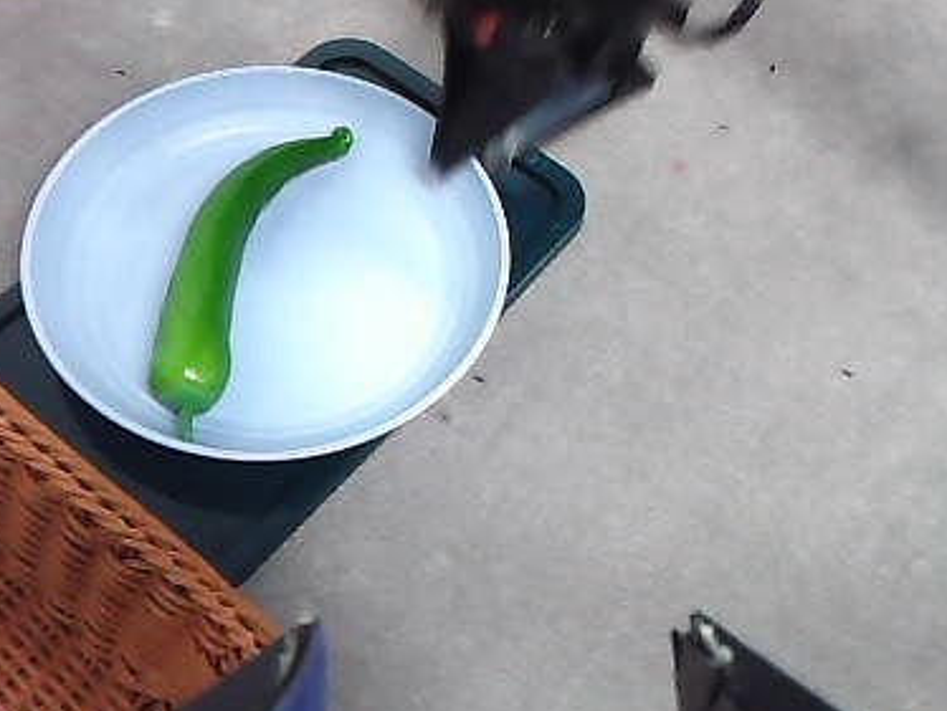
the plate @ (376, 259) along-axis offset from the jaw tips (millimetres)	402
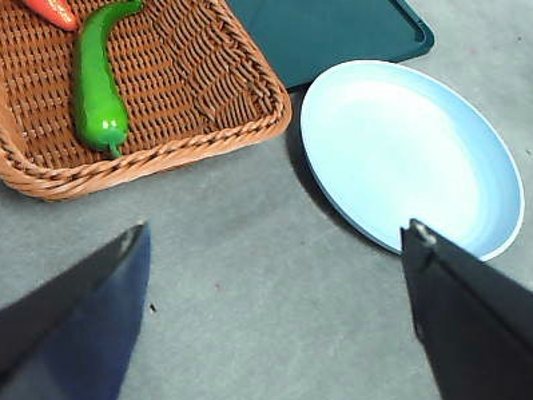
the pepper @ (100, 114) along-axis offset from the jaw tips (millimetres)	245
